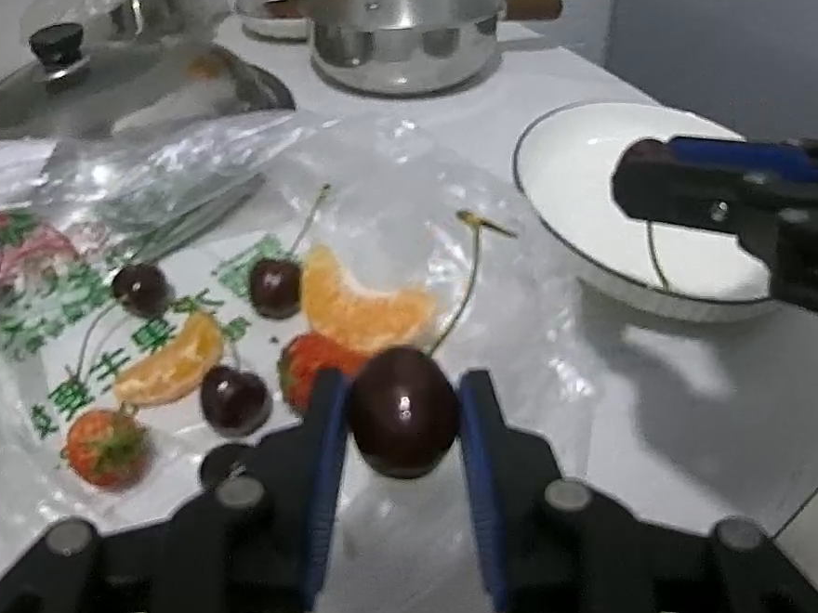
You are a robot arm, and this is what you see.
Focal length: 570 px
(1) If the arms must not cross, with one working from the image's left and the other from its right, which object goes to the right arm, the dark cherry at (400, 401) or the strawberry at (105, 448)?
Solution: the dark cherry
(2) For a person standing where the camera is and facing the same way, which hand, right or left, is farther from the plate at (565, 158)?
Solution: left
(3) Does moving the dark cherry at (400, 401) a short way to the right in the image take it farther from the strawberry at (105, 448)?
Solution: yes
